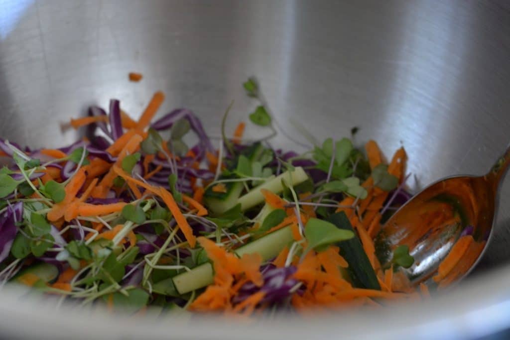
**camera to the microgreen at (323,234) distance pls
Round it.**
Approx. 0.33 m.

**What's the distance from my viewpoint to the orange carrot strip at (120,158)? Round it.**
Approx. 0.38 m.

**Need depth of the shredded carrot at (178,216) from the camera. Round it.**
Approx. 0.35 m.

